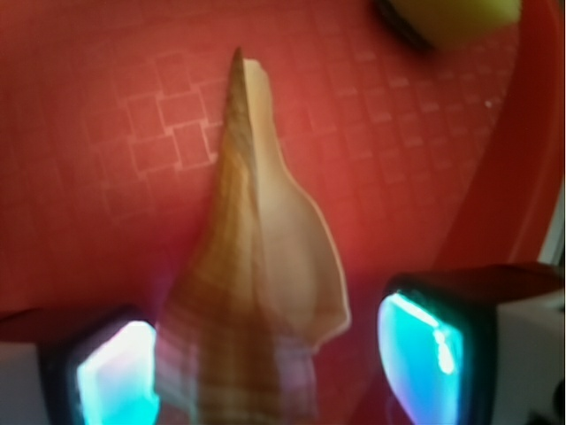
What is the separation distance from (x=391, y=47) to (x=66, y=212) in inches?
3.54

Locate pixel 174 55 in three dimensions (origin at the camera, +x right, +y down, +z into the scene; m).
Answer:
(-0.021, -0.037, 0.064)

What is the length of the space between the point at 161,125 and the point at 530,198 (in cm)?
9.1

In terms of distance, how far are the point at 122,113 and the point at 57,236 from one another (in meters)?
0.03

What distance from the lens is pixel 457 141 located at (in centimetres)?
8.0

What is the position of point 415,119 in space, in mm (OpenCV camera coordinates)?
(40, -26, 77)

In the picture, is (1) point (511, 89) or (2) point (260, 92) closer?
(2) point (260, 92)

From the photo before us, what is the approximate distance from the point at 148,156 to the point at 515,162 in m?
0.10

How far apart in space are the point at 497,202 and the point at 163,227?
85 millimetres

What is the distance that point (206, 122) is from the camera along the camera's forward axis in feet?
0.22

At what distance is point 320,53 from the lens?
7.2cm

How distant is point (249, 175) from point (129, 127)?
1.22 inches

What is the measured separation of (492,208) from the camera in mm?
74

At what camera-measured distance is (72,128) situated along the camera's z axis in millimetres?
60

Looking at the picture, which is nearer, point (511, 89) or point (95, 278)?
point (95, 278)

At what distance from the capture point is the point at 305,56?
0.232ft

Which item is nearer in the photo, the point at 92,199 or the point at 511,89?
the point at 92,199

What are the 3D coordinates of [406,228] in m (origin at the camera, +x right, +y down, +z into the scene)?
(0.037, 0.003, 0.077)

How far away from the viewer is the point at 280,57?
2.73 inches

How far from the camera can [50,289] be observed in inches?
2.39

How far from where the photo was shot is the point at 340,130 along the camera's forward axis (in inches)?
2.87
